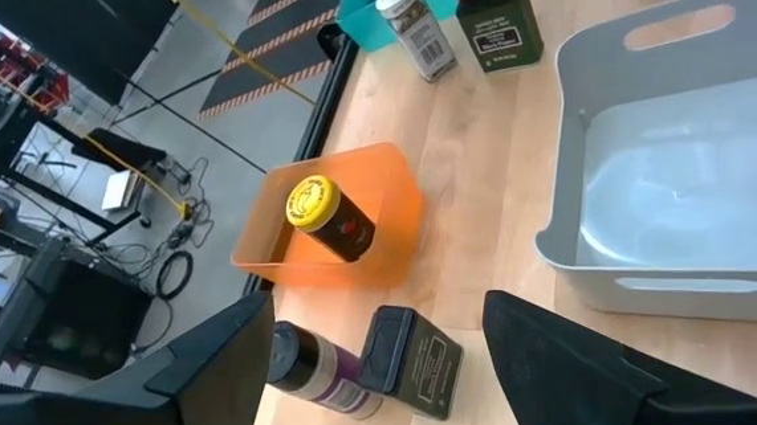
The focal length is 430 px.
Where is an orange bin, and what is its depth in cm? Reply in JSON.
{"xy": [277, 252], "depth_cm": 50.1}
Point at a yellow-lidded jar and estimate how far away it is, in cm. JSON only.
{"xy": [322, 212], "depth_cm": 34.1}
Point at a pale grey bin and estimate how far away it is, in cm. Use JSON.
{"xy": [646, 238], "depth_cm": 29.0}
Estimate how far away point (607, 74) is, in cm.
32.5
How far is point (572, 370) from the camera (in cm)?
7.1
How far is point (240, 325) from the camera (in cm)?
8.4
